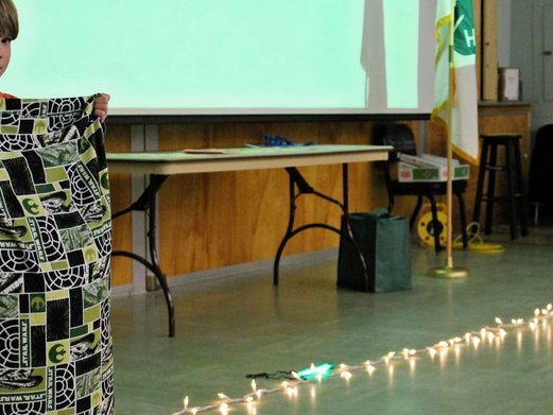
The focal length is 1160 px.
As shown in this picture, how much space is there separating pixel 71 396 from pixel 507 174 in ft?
21.3

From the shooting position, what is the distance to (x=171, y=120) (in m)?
5.64

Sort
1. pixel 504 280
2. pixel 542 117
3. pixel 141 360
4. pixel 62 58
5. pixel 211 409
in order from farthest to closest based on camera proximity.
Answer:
pixel 542 117 → pixel 504 280 → pixel 62 58 → pixel 141 360 → pixel 211 409

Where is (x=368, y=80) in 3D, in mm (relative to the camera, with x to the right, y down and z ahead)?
(574, -792, 7184)

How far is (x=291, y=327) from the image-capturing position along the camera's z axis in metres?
4.87

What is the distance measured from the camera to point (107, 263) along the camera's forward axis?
2.16m

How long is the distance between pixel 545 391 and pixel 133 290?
2.68 m

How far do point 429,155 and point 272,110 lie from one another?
5.60 ft

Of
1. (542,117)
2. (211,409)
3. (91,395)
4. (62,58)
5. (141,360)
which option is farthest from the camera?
(542,117)

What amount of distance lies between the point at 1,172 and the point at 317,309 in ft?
11.1

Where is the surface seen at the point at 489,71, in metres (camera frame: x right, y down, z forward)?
(1.64, -1.05, 8.85)

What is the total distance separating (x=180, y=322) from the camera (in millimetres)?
5044

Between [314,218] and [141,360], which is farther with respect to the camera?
[314,218]

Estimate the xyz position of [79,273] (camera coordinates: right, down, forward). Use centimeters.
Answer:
(-35, 12, 207)

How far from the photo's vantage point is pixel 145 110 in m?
5.51

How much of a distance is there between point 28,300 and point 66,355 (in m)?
0.12

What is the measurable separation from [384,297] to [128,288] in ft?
4.21

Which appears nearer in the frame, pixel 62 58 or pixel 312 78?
pixel 62 58

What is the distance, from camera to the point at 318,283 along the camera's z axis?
6.10 m

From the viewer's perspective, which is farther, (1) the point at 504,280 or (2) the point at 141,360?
(1) the point at 504,280

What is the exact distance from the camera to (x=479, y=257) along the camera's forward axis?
281 inches

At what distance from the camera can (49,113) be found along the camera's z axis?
84.6 inches

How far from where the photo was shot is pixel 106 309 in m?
2.17
